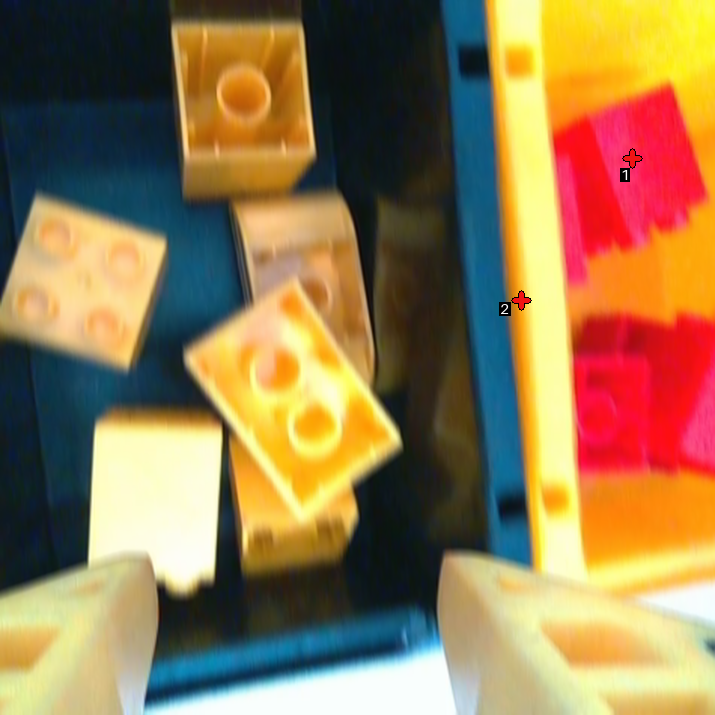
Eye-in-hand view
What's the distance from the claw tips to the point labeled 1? around 161 mm
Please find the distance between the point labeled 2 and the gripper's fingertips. around 70 mm
